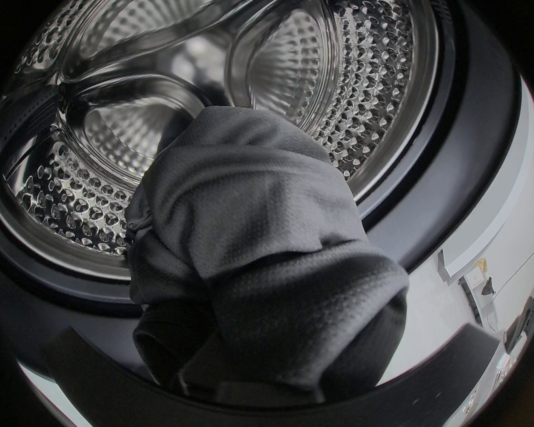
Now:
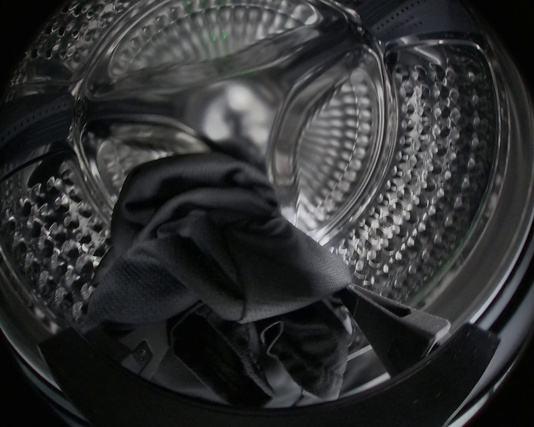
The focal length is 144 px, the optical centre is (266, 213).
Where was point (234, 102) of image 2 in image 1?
[194, 52]
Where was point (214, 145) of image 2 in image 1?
[184, 84]
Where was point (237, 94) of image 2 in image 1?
[195, 45]
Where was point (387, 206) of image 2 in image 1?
[336, 116]
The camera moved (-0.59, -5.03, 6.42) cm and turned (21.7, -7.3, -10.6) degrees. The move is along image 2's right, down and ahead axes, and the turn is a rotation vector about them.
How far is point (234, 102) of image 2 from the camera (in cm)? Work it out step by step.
Same point in image 1: (194, 52)
Lens distortion: too large to triangulate
Depth ≈ 11.2 cm
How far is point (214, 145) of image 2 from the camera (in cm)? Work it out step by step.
Same point in image 1: (184, 84)
Lens distortion: too large to triangulate
Depth ≈ 13.4 cm
